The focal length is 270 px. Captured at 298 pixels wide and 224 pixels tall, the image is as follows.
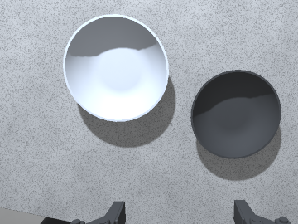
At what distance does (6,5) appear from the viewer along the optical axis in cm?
43.0

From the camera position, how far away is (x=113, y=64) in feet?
1.40

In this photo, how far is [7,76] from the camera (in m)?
0.45

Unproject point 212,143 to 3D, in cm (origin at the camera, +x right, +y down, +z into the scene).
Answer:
(10.3, 5.2, 42.0)

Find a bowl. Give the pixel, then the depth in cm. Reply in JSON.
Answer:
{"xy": [236, 113], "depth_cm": 42.3}

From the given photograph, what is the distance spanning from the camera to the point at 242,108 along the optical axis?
0.42 meters

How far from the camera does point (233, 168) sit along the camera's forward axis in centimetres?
44.5

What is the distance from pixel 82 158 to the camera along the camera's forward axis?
1.527 feet

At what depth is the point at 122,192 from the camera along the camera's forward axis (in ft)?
1.54

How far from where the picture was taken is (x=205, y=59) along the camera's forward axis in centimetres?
41.6
